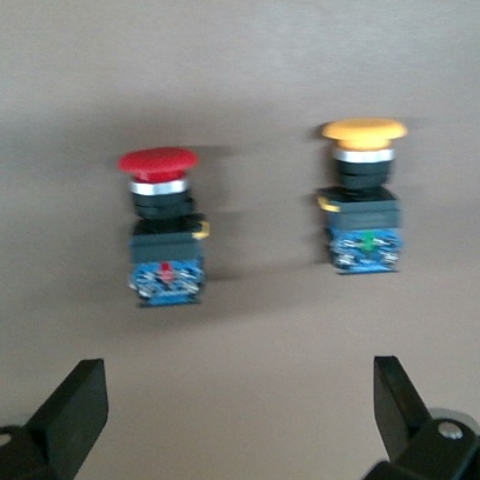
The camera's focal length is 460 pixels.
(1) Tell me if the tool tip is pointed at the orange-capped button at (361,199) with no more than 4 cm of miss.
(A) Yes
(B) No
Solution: B
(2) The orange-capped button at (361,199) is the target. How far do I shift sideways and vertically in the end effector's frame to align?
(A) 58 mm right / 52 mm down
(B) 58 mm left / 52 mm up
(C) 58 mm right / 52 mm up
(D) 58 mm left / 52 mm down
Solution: C
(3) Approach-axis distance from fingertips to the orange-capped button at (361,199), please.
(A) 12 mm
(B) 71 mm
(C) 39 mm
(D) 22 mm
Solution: B
